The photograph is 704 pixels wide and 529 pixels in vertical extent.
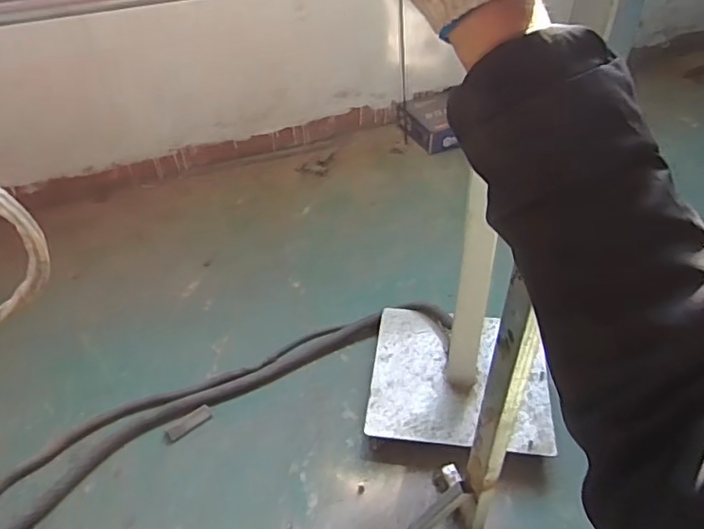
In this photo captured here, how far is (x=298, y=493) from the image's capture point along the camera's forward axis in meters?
1.143

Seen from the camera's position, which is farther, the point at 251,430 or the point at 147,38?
the point at 147,38

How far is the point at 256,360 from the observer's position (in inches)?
55.49

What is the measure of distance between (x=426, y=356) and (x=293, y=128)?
1.125 m

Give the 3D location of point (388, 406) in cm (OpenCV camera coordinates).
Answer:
(7.8, 30.8, 121.5)

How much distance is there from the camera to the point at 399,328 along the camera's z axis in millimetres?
1380

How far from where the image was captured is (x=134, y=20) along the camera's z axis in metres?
1.756

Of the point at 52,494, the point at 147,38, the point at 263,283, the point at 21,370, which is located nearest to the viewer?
the point at 52,494

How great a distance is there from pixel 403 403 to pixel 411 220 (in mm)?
669

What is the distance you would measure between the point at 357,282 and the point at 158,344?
55.0 centimetres

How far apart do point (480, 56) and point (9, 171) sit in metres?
1.861

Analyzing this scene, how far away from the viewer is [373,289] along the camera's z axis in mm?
1537

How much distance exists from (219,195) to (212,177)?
0.374 feet

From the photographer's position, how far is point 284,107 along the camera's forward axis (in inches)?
80.75

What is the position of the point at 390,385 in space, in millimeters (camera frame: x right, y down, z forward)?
(87, 276, 1277)

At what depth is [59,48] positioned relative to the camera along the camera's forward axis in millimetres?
1686

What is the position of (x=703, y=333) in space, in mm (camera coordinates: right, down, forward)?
(176, 34, 277)

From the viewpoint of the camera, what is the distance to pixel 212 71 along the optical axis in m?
1.927

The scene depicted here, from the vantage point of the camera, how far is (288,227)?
1.825 metres

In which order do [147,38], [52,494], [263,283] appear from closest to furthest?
[52,494], [263,283], [147,38]

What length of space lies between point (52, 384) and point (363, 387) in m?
0.755

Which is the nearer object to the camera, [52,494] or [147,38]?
[52,494]
